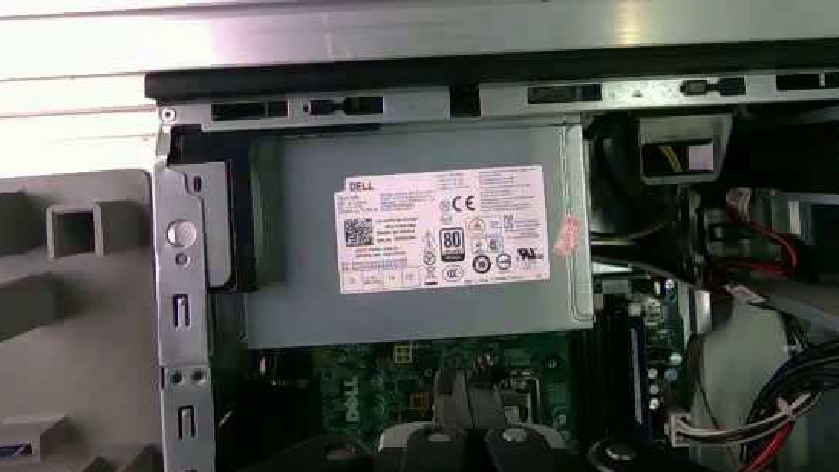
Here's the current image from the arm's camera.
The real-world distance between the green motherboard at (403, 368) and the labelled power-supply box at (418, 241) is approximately 16.8 centimetres.
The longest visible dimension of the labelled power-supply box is 12.1 centimetres.
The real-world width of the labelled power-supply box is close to 7.7 centimetres.
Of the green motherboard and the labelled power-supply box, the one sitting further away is the green motherboard.
